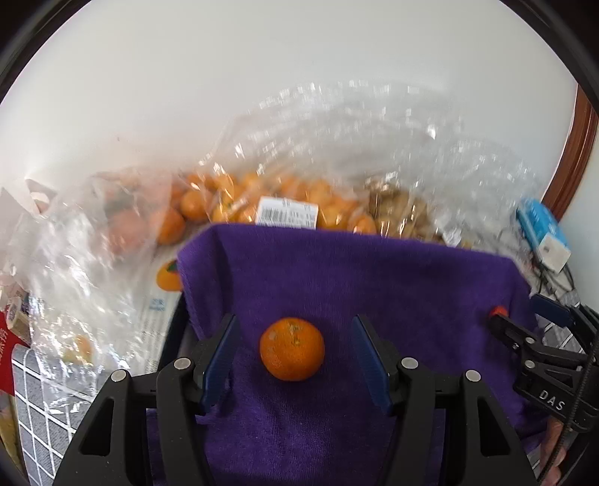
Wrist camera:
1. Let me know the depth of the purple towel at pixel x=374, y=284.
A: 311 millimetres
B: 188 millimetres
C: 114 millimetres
B
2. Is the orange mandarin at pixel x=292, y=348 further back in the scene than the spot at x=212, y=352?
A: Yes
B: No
A
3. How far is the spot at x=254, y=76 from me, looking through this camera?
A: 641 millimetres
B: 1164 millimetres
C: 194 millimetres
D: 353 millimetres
C
